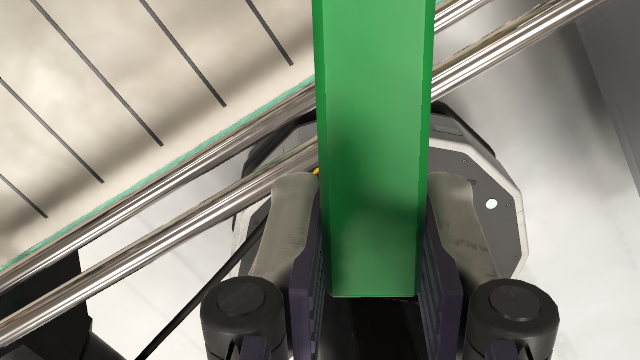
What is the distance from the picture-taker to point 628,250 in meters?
1.453

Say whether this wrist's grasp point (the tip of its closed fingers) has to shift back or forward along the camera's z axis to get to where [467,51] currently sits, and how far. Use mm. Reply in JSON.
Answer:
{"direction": "forward", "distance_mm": 45}

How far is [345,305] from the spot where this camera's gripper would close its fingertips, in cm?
94.7

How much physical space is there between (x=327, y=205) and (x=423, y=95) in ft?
0.098

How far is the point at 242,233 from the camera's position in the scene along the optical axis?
1.016 m

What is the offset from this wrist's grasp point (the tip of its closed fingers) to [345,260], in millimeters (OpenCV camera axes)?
(-6, 1, -10)

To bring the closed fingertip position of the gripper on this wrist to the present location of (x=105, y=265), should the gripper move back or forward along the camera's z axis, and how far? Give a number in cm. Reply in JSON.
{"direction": "forward", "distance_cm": 7.6}

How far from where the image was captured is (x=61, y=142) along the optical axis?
0.279 m

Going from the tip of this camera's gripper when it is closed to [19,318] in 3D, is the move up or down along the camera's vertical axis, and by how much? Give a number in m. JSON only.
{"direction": "down", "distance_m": 0.037}

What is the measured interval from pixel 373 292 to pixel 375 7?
61 mm

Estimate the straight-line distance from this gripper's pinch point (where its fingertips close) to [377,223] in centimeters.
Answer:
1.6

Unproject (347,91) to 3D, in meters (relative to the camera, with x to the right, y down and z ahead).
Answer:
(0.005, -0.017, 0.108)

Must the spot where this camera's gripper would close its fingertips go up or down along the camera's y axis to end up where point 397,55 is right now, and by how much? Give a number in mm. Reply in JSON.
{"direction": "up", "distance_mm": 39}

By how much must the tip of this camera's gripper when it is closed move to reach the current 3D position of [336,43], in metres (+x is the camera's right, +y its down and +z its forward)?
(-0.009, -0.041, -0.030)

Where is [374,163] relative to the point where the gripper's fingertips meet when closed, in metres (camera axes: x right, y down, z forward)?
(-0.001, -0.019, -0.020)

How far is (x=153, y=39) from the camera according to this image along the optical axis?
0.257 m

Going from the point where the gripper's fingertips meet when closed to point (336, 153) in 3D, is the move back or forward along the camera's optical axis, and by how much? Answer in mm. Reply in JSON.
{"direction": "back", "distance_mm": 21}

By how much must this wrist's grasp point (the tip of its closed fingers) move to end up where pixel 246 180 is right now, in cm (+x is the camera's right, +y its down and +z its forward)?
(-3.7, -1.6, 6.4)

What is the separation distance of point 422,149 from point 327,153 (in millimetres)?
19

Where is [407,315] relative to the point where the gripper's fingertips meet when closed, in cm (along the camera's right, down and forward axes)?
(15.0, 23.5, 93.6)
